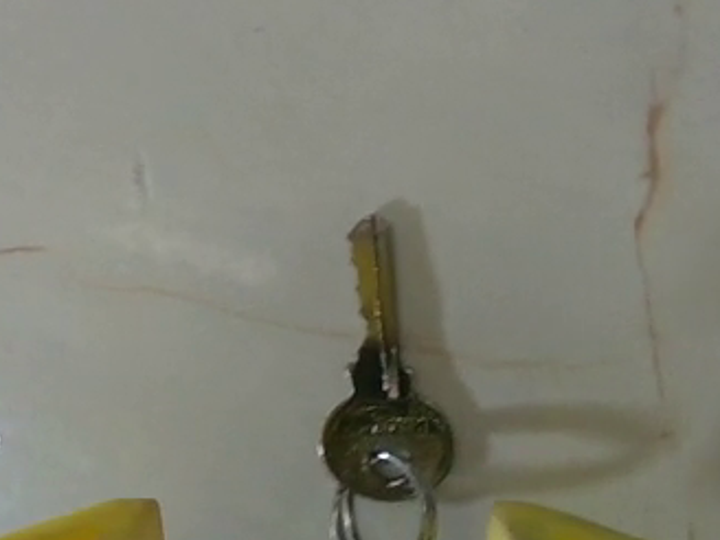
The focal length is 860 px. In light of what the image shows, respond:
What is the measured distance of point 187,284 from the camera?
10.8 centimetres

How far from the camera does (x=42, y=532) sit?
8.1cm

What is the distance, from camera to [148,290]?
0.360ft

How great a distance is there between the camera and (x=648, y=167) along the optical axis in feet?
0.29

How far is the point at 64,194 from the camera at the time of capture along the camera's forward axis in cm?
10.9

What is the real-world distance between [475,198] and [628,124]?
1.7 cm

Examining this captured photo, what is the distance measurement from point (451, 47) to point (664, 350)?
3.9cm

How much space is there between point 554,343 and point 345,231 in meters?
0.03

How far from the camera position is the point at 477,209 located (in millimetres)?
95

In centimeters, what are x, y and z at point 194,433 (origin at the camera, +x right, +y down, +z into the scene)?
(-2.2, 2.2, 11.4)

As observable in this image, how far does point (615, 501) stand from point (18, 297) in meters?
0.08

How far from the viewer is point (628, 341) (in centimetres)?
9.4

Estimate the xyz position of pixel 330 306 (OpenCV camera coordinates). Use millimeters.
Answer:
(-4, 4, 103)

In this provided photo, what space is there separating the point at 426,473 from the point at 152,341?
0.04 m

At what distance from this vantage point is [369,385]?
0.10 metres

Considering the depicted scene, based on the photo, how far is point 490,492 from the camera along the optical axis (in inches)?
4.08

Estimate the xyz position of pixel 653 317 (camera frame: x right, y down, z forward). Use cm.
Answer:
(3.1, 0.5, 9.2)
